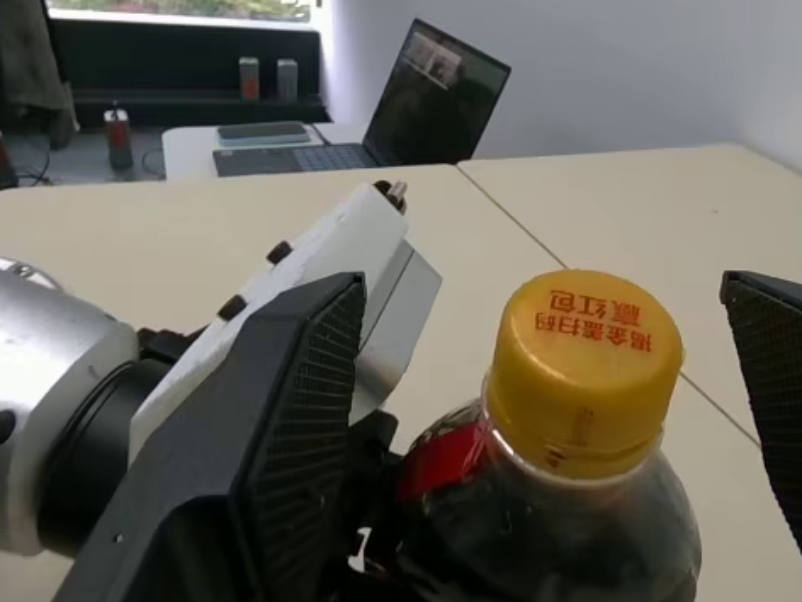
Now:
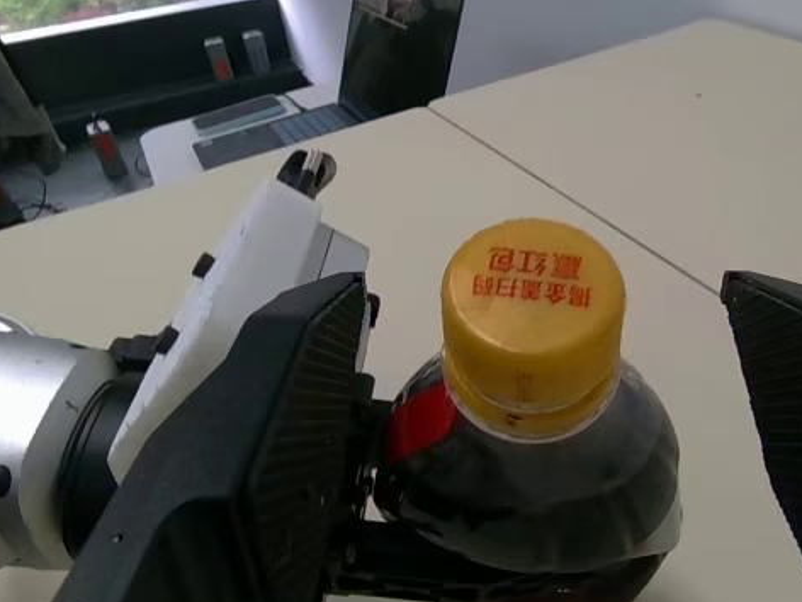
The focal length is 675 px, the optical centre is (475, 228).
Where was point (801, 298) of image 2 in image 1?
on the gripper
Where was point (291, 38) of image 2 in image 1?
[323, 75]
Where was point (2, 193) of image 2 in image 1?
[5, 157]
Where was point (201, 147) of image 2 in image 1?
[221, 155]
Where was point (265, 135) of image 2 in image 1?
[285, 158]
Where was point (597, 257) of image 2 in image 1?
moved
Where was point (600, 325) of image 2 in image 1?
moved
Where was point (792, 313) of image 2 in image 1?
on the gripper
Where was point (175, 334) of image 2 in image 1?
moved
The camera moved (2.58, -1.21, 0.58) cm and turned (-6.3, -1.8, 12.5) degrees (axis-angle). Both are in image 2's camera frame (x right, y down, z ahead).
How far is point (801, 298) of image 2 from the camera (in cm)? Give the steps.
In image 1: it moves with the camera, so can't triangulate
Estimated depth ~ 8.3 cm
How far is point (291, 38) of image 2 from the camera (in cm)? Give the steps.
In image 1: (323, 75)
Lens distortion: small
Without the rotation = (323, 75) rotated by (6.3, 1.8, -12.5) degrees = (303, 32)
Parallax in x = 303 - 291 = 12 px
Pixels from centre = 303 - 475 = -172 px
Depth = (focal length * move right - pixels from centre * move ahead) / parallax = (675 * 2.58 - (-172) * 0.58) / 12 = (1741.5 - (-99.76)) / 12 = 1841.26 / 12 = 153.4 cm
